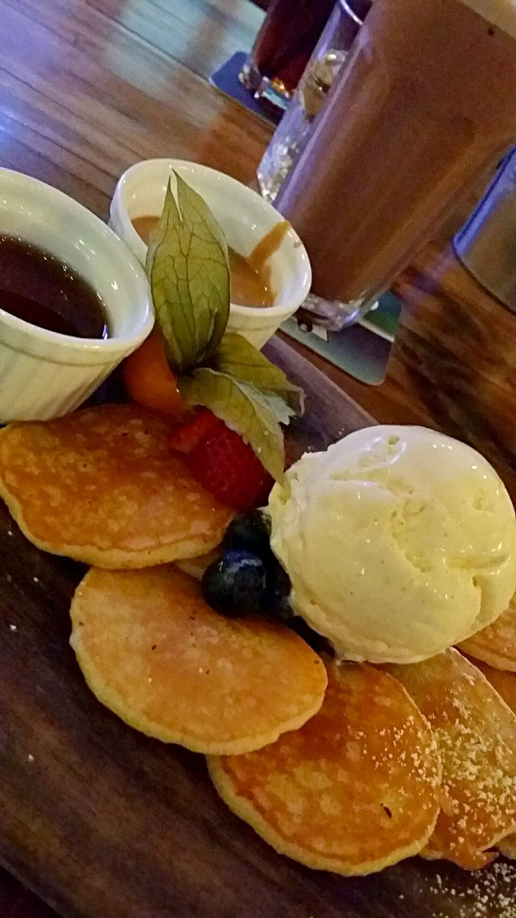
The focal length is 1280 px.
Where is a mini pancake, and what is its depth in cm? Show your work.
Location: (189, 662)
Opposite edges: (72, 611), (314, 713)
Span in pixels = sqrt((314 - 72)^2 + (713 - 611)^2) = 263 px
True span: about 6.1 cm
Depth = focal length * true span / span in pixels = 1280 * 6.1 / 263 = 29.7 cm
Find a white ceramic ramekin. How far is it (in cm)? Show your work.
Location: (234, 226)
Opposite edges: (131, 167), (304, 297)
Span in pixels = sqrt((304 - 131)^2 + (297 - 167)^2) = 216 px
True span: about 6.2 cm
Depth = focal length * true span / span in pixels = 1280 * 6.2 / 216 = 36.7 cm
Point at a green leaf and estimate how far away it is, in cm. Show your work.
Location: (189, 277)
Opposite edges: (180, 176), (193, 365)
Span in pixels = sqrt((193 - 180)^2 + (365 - 176)^2) = 189 px
True span: about 4.8 cm
Depth = focal length * true span / span in pixels = 1280 * 4.8 / 189 = 32.5 cm
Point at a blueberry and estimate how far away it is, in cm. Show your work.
Location: (235, 583)
Opposite edges: (216, 611), (253, 554)
Span in pixels = sqrt((253 - 216)^2 + (611 - 554)^2) = 68 px
True span: about 1.6 cm
Depth = focal length * true span / span in pixels = 1280 * 1.6 / 68 = 30.1 cm
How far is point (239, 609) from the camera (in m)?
0.307
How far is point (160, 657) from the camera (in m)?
0.291
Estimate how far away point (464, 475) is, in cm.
31.3
